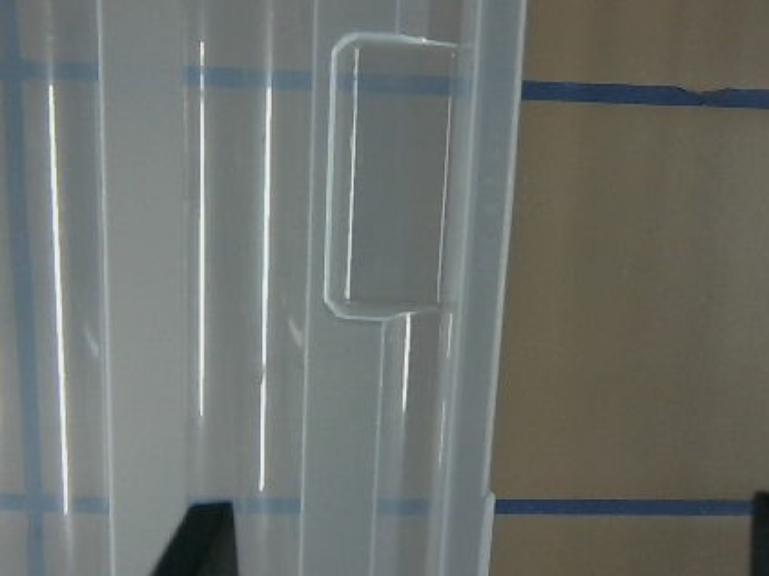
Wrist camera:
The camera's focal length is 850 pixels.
[request] Identify whether the notch at (x=387, y=175) is left or right of the gripper in the image.
[reply] left
[request] in my own camera frame should I move up or down so I'm pointing straight at the notch at (x=387, y=175)
[reply] up
